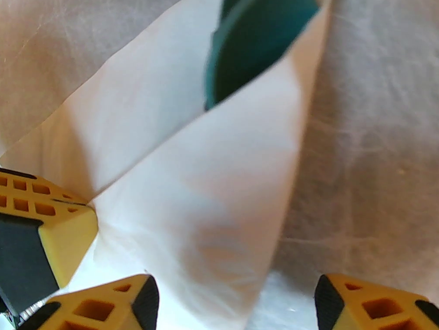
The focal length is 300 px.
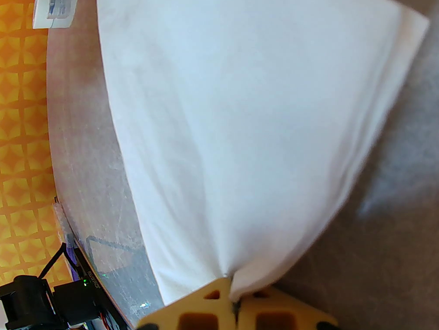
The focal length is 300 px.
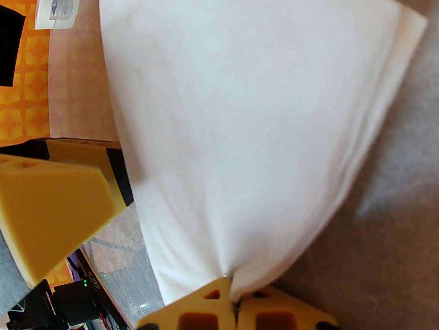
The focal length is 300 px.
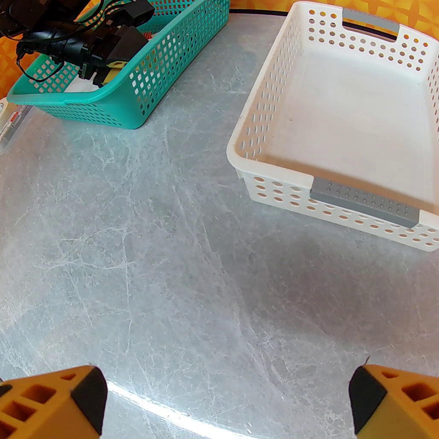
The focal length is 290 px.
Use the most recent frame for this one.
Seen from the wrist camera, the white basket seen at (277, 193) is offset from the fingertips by 1.7 inches right.
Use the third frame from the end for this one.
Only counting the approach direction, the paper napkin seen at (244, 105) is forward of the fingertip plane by 0.4 inches.
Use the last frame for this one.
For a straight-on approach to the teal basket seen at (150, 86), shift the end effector 3.4 inches left and 4.2 inches up.
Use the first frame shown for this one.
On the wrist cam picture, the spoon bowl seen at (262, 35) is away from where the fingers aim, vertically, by 2.8 inches up.
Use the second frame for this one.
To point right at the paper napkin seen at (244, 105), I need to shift 0.0 inches right and 2.3 inches up.
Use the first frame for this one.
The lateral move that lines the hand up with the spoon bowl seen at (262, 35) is 0.3 inches right.
